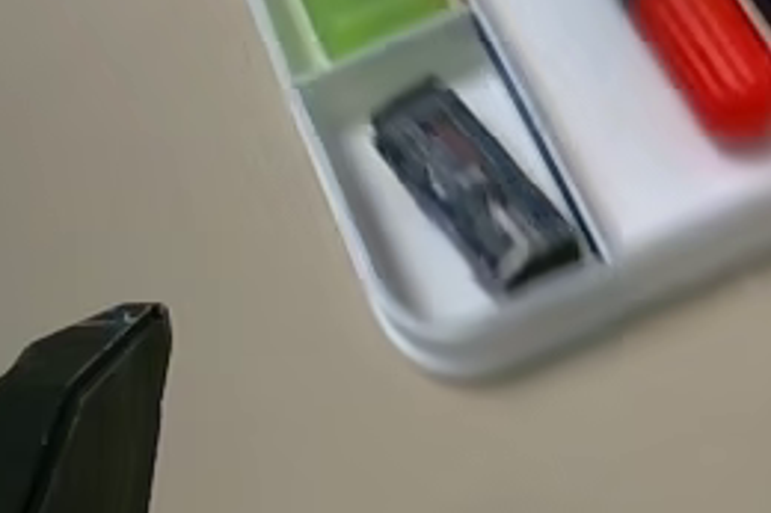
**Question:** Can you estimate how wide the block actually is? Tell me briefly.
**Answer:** For the block, the width is 1.7cm.

